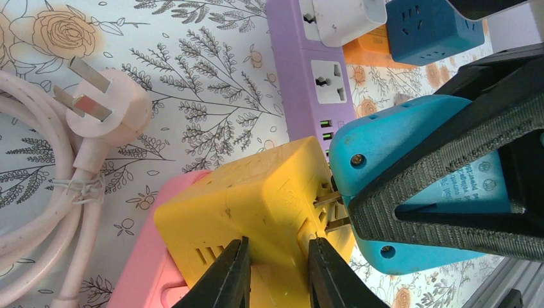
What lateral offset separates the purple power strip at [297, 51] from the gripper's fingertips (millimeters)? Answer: right by 14 mm
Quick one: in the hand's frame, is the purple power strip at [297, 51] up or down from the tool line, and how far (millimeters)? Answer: up by 53 mm
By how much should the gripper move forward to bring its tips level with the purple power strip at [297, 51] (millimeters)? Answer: 146 mm
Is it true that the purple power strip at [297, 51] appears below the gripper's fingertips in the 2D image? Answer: no
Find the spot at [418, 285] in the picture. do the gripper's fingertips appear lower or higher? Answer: higher
